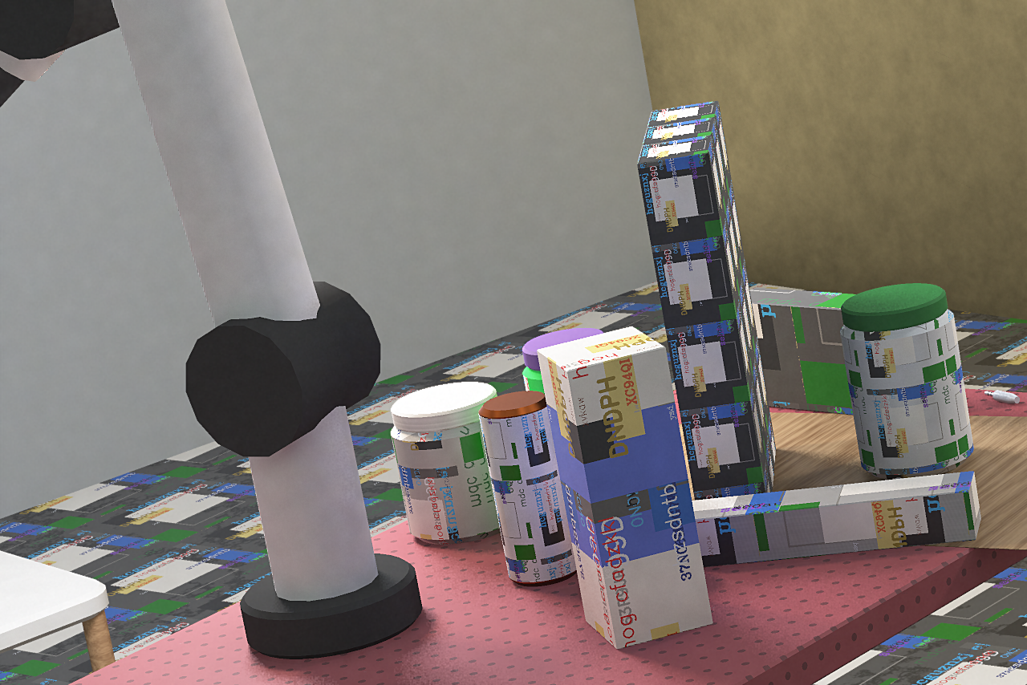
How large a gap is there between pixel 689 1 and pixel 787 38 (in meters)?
0.270

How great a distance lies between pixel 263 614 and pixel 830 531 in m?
0.404

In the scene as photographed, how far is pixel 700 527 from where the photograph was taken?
263.0 centimetres

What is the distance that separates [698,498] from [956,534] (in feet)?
0.698

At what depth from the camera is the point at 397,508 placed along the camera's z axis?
5917 millimetres

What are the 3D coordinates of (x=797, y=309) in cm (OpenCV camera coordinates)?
(22.6, -2.7, 294.7)

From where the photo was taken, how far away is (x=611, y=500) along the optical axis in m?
2.482

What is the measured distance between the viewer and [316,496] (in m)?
2.592

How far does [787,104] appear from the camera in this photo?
6.688 metres

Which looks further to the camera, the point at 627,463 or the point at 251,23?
the point at 251,23

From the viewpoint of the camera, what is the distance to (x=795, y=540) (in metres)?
2.619

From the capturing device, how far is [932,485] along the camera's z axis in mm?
2608

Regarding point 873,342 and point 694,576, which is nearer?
point 694,576

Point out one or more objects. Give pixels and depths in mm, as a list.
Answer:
- box (838, 519): 2608 mm

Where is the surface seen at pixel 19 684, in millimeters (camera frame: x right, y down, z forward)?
(-720, 499, 5398)

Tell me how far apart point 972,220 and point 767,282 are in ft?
2.002

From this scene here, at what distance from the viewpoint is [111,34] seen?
6303 mm

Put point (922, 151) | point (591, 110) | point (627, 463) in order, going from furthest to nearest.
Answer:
point (591, 110), point (922, 151), point (627, 463)
